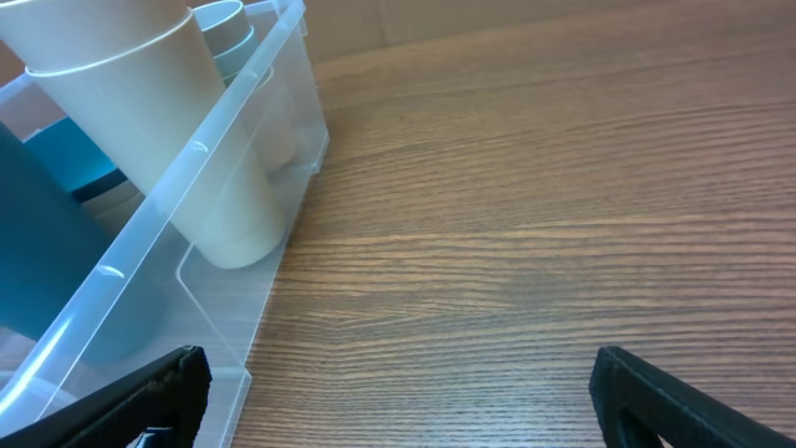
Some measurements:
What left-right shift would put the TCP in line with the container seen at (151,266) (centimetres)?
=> 10.6 cm left.
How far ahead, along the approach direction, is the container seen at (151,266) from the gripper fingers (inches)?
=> 3.1 in.
